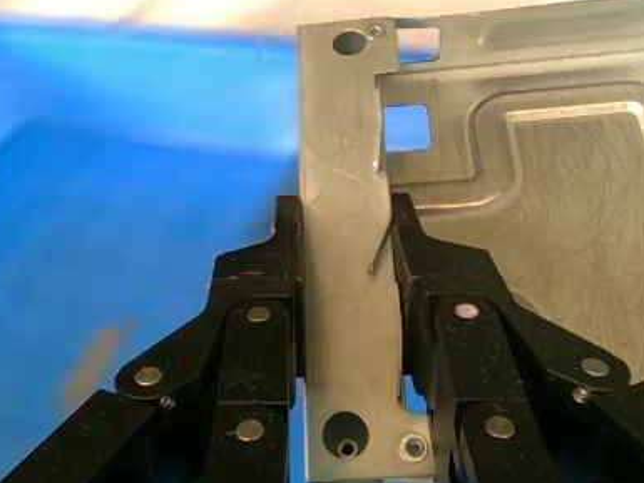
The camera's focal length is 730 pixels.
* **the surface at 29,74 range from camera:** 44.8 cm
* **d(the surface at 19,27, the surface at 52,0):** 25.3 cm
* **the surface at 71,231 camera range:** 41.0 cm
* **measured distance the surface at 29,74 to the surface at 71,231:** 11.5 cm
